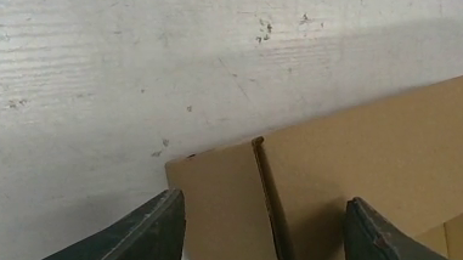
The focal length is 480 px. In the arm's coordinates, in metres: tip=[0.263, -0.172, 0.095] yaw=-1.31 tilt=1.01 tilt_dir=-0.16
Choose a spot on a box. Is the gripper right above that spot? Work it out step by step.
Box: pixel (439, 156)
Where the gripper would land: (262, 204)
Gap right in the picture ≈ 0.068 m
Gap up in the picture ≈ 0.015 m
Picture right, in the arm's axes = (cos(yaw), sin(yaw)) = (cos(-1.31), sin(-1.31)) = (0.258, -0.966)
Picture up, in the arm's axes = (-sin(yaw), cos(yaw)) = (0.966, 0.258)
Move = gap right × picture right + gap up × picture up = 0.068 × (0.258, -0.966) + 0.015 × (0.966, 0.258) = (0.032, -0.062) m
Goal = tip + move = (0.263, -0.172) + (0.032, -0.062) = (0.295, -0.234) m
Distance to move = √(0.032² + (-0.062)²) = 0.070 m
Lined up (within 0.02 m)? 0.070 ≥ 0.02, so no
